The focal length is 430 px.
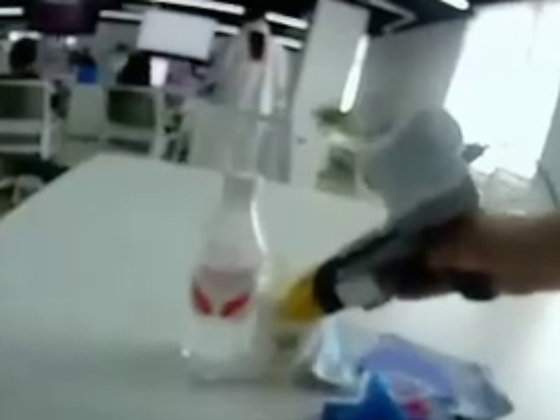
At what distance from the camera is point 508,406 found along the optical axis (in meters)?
0.356

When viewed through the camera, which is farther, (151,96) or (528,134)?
(528,134)

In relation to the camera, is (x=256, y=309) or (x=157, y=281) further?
(x=157, y=281)

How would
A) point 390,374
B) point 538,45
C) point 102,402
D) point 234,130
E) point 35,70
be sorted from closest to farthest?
point 102,402, point 390,374, point 234,130, point 35,70, point 538,45

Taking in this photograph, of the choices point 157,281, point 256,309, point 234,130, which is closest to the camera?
point 256,309

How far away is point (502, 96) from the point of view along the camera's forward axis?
356.0 cm

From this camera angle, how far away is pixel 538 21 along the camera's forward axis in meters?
3.114

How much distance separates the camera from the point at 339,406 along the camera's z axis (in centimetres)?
33.0

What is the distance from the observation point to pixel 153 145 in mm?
2735

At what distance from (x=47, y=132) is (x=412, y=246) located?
9.290 ft

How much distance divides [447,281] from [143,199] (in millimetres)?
649

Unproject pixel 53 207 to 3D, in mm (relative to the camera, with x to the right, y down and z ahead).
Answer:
(-385, -16, 665)

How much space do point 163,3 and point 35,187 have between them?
3.383 meters

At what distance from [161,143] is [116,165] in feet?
5.793

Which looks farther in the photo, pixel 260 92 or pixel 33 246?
pixel 260 92

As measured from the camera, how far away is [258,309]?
0.356m

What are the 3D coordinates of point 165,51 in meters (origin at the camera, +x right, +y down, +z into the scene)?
(-0.902, -1.286, 3.201)

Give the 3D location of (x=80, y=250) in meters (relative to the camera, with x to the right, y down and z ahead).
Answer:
(-0.269, 0.047, 0.534)

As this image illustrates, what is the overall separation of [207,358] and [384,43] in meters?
6.474

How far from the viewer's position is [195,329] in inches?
13.55

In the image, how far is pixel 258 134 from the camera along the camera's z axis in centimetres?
179.9

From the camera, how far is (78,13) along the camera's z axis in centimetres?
295.2
